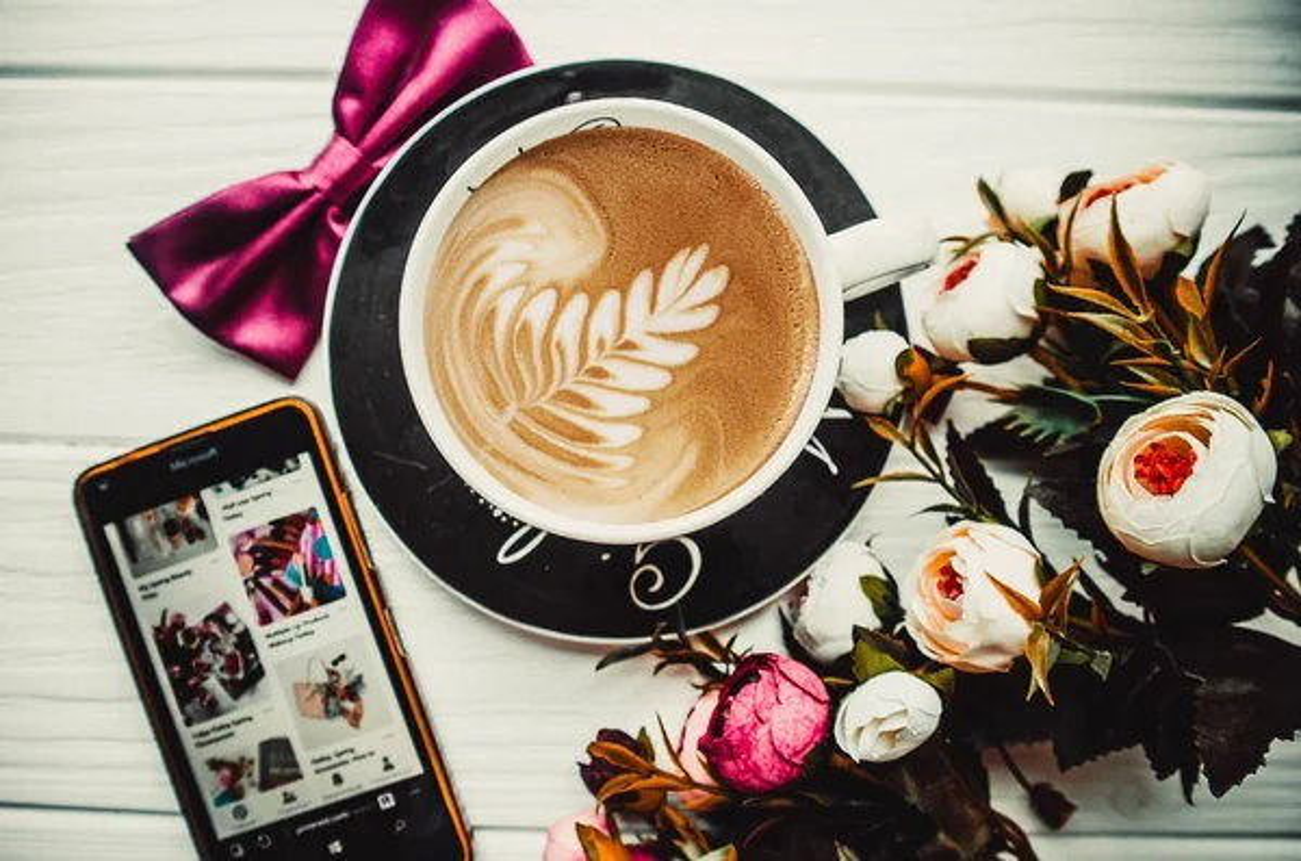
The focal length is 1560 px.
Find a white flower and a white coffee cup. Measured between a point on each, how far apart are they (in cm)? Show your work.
White flower: pixel (1187, 480), depth ≈ 34.6 cm
White coffee cup: pixel (829, 263), depth ≈ 38.8 cm
Offset in the image plane ≈ 9.2 cm
Depth offset = 38.8 - 34.6 = 4.2 cm
Straight-line distance = sqrt(offset in the image plane^2 + depth offset^2) = sqrt(9.2^2 + 4.2^2) = 10.1 cm
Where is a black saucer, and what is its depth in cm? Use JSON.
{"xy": [517, 547], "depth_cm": 43.4}
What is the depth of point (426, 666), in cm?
45.8
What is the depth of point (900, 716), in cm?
37.2
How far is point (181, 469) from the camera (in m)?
0.45
